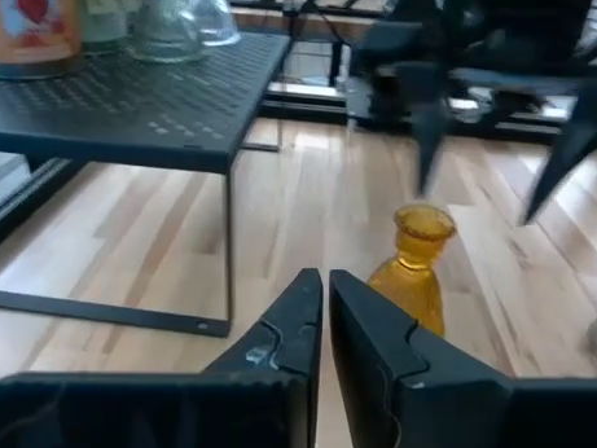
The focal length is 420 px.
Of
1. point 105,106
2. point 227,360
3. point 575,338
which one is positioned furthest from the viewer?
point 575,338

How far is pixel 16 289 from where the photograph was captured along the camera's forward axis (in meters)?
0.31

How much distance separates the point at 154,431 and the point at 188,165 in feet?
0.64

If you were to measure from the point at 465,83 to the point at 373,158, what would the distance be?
296mm

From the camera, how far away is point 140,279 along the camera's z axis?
33.1 centimetres

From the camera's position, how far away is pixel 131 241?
37.0 centimetres

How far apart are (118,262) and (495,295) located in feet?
1.03

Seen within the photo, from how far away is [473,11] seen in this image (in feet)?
0.77

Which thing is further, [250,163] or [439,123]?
[250,163]

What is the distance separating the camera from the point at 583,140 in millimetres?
217

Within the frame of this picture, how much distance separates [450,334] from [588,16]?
0.21m

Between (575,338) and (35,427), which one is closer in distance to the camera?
(35,427)

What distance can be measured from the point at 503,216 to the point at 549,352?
185 mm

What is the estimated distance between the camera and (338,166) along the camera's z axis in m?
0.52

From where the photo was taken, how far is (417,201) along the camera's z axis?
46.2 cm

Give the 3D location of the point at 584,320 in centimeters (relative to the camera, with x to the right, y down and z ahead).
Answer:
(22.4, 7.6, 33.0)

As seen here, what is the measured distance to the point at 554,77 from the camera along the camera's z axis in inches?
8.99

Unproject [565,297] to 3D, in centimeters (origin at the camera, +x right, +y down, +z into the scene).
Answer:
(22.2, 6.1, 35.2)

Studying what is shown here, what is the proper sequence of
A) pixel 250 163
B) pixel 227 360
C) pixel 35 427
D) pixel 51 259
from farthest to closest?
pixel 250 163, pixel 51 259, pixel 227 360, pixel 35 427

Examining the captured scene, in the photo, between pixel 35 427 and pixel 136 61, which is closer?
pixel 35 427

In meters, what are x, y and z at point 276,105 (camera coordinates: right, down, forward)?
(-0.034, -0.179, 0.632)

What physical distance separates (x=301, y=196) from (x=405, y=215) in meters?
0.20

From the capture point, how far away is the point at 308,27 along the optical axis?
1585mm
